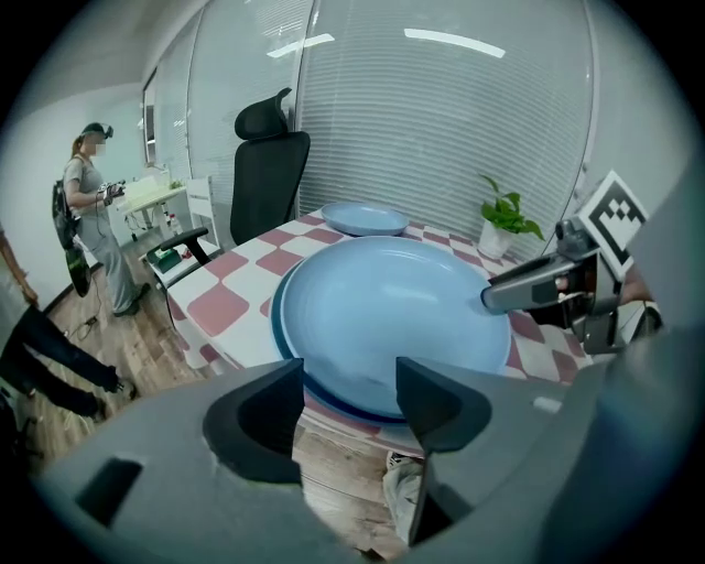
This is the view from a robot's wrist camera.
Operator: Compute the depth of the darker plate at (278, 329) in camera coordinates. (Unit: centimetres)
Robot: 14.3
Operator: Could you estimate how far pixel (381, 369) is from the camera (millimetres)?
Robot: 149
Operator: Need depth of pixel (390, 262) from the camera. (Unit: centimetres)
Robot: 25.3
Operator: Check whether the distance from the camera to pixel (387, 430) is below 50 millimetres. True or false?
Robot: false
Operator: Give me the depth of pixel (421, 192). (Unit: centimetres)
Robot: 52.9
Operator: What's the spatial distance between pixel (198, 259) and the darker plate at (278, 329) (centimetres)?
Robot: 92.0
